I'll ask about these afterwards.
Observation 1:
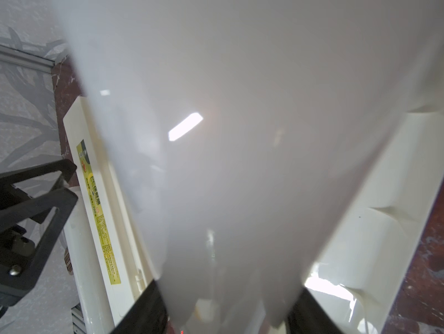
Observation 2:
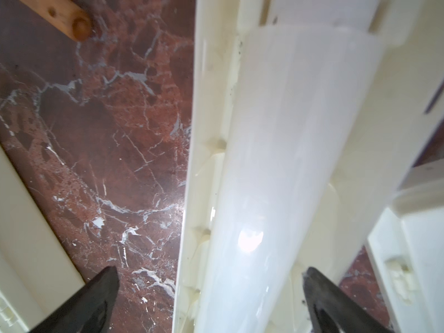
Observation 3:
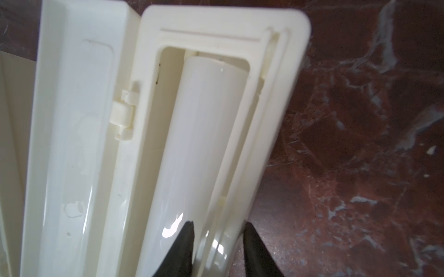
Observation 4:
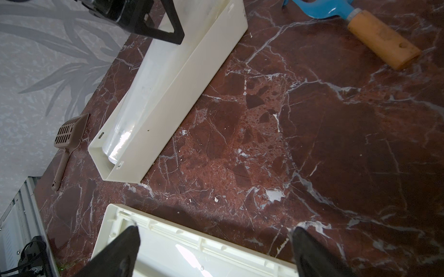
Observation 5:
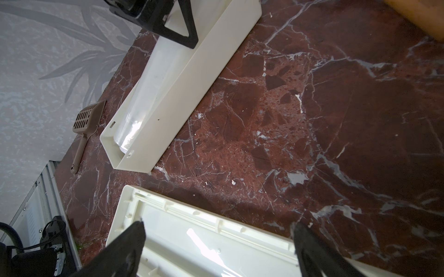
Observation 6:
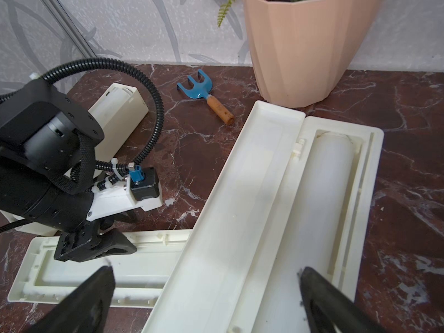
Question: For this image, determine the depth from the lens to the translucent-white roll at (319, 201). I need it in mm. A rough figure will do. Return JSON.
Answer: {"answer_mm": 241}

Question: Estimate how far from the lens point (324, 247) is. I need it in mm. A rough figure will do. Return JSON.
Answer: {"answer_mm": 219}

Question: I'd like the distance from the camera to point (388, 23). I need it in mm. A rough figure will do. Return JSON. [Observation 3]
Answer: {"answer_mm": 106}

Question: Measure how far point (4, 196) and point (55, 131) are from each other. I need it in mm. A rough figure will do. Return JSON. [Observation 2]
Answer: {"answer_mm": 118}

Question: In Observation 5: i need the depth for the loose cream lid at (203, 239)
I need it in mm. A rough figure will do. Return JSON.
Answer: {"answer_mm": 206}

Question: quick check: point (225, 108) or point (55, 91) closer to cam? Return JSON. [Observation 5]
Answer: {"answer": "point (225, 108)"}

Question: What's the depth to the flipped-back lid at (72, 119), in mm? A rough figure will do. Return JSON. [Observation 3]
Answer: {"answer_mm": 112}

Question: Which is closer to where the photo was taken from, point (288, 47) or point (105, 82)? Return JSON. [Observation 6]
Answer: {"answer": "point (288, 47)"}

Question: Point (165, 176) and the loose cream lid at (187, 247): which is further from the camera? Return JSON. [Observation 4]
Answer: {"answer": "point (165, 176)"}

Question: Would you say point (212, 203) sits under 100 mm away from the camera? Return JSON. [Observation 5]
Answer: {"answer": false}

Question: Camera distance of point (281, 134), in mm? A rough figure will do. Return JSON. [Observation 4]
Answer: {"answer_mm": 223}

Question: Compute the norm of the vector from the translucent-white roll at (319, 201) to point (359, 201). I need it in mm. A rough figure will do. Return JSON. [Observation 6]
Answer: {"answer_mm": 39}

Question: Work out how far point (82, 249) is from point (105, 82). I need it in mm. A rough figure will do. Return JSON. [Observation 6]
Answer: {"answer_mm": 548}

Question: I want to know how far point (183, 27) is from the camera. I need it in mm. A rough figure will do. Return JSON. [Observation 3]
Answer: {"answer_mm": 90}

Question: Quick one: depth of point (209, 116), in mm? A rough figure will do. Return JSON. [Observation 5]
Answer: {"answer_mm": 264}

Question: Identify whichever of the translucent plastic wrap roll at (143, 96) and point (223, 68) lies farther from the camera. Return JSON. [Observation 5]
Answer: {"answer": "point (223, 68)"}

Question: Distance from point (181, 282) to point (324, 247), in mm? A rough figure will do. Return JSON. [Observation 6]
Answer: {"answer_mm": 162}

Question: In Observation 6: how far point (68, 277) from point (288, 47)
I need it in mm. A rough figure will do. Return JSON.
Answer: {"answer_mm": 498}

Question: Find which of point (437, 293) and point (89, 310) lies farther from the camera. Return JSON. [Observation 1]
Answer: {"answer": "point (89, 310)"}

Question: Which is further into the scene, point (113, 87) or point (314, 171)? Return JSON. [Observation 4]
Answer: {"answer": "point (113, 87)"}

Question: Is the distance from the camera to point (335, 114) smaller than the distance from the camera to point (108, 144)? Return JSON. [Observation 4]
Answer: {"answer": true}

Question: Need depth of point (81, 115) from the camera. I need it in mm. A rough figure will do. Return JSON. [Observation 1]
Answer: {"answer_mm": 290}

